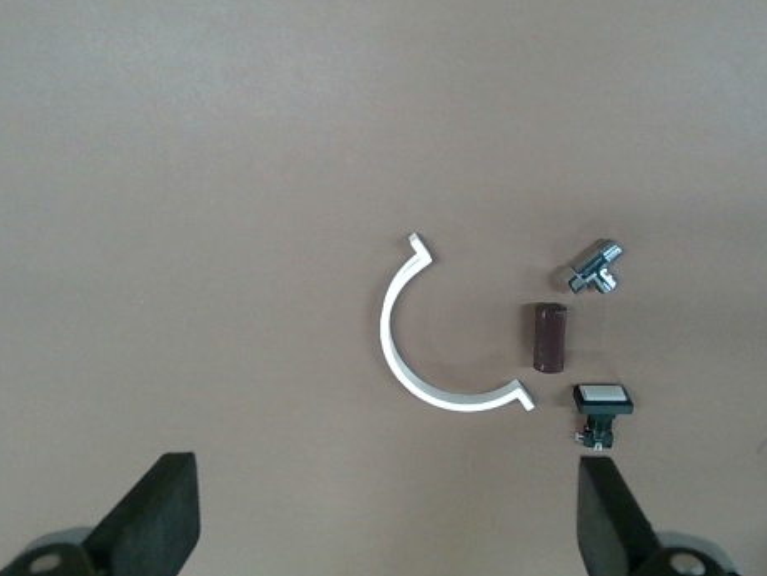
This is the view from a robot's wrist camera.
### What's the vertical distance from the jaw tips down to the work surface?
0.445 m

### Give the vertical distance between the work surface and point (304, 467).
0.000 m

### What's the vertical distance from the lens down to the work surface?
0.594 m

